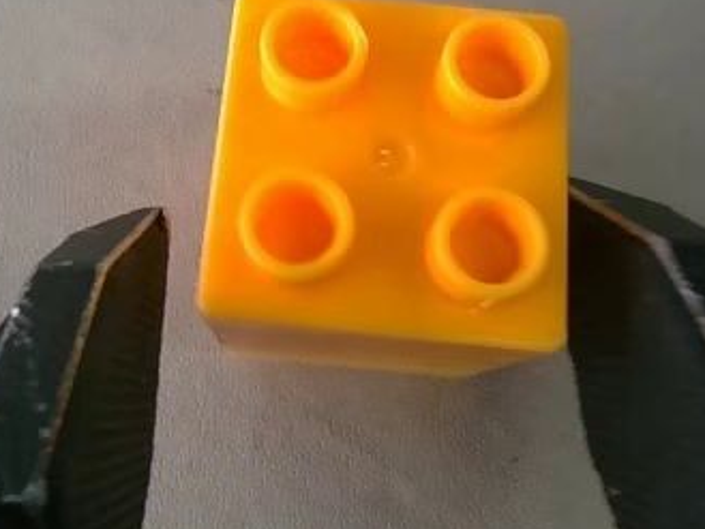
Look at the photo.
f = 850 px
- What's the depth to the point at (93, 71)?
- Looking through the camera, the point at (93, 71) is about 4.6 inches away.
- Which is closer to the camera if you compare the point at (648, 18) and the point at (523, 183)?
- In the depth comparison of the point at (648, 18) and the point at (523, 183), the closer one is the point at (523, 183).
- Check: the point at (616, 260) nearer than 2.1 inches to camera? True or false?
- False.
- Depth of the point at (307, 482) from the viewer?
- The distance from the camera to the point at (307, 482) is 4.2 inches.
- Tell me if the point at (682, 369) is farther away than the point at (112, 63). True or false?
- False.
